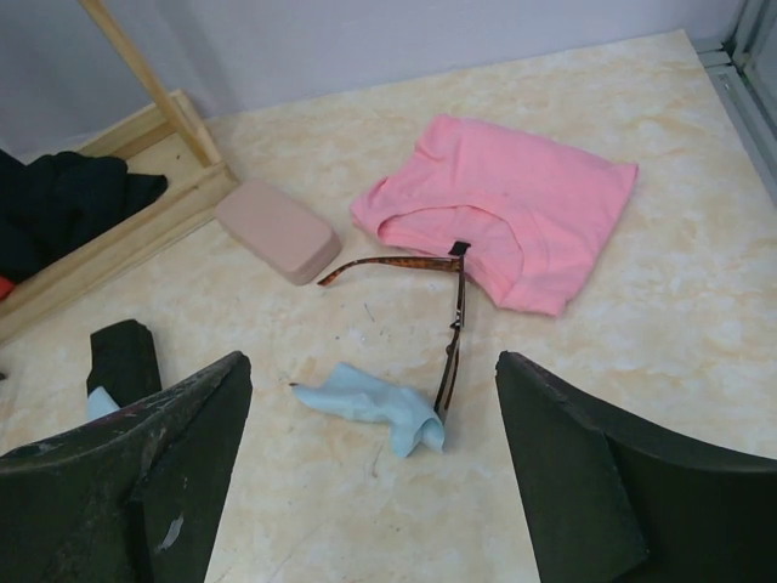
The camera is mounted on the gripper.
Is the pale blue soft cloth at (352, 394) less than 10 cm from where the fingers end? No.
